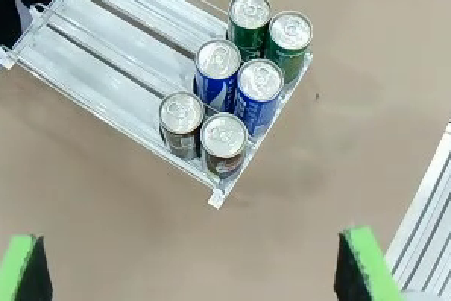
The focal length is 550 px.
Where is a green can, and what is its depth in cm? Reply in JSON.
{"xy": [290, 29], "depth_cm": 62.8}
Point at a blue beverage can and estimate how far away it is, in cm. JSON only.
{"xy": [219, 60], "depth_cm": 61.5}
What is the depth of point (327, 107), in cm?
74.0
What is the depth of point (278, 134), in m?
0.726
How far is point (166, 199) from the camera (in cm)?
69.3
